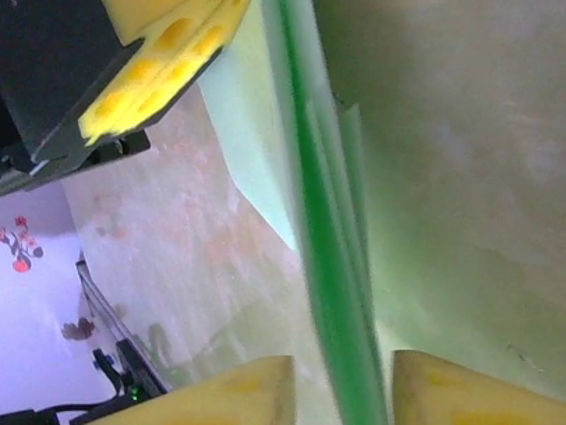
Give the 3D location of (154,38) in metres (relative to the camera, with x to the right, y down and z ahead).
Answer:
(-0.027, -0.036, 0.112)

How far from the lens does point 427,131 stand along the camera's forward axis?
9.8 cm

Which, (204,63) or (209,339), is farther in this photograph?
(209,339)

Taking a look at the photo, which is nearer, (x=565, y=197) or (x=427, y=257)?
(x=565, y=197)

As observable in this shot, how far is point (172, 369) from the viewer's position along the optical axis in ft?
1.286

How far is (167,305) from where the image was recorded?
337 mm

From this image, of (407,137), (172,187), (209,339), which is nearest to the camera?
(407,137)

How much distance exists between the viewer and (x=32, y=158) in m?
0.120

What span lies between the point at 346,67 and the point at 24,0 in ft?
0.218

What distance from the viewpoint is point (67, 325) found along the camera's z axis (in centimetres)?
74.8

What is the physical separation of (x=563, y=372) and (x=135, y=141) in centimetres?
14.8

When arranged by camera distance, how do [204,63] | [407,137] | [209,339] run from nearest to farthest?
[407,137], [204,63], [209,339]

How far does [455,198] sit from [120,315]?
482 millimetres

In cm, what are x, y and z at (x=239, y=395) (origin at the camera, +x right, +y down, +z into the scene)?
(-0.6, 2.5, 7.9)

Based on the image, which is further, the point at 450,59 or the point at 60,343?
the point at 60,343

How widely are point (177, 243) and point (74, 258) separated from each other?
506mm

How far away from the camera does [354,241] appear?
0.307 feet

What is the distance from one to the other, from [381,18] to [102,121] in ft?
0.232

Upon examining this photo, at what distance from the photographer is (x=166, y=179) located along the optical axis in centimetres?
25.6

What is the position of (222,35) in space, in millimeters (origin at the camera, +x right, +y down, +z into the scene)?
(-16, -47, 143)

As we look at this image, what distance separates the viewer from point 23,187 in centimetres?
13.9

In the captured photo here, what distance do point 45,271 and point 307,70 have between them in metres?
0.695

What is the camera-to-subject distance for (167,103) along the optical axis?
0.158m
